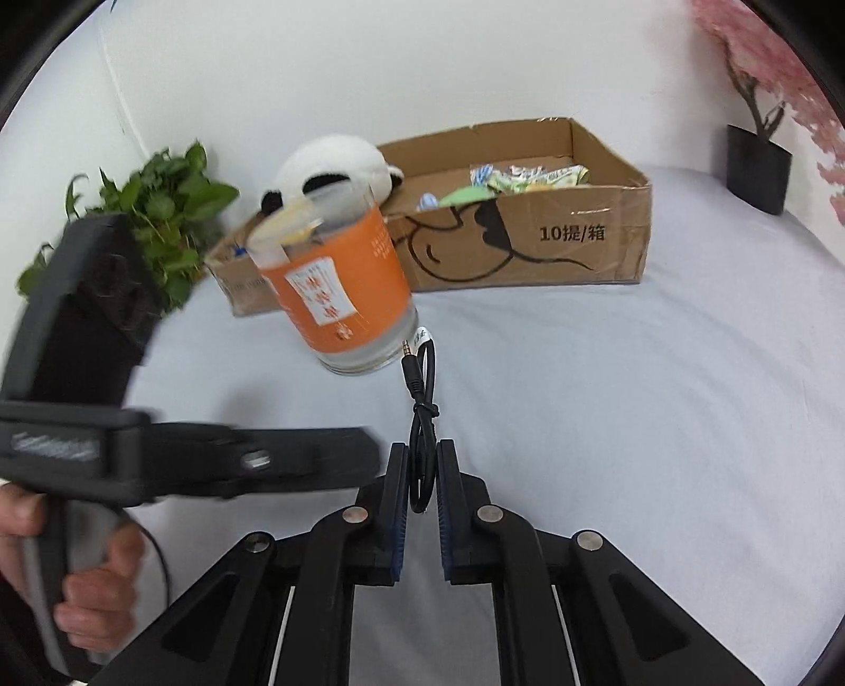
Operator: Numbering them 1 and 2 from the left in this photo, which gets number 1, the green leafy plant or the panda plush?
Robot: The green leafy plant
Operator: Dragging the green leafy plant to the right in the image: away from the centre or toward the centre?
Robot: Toward the centre
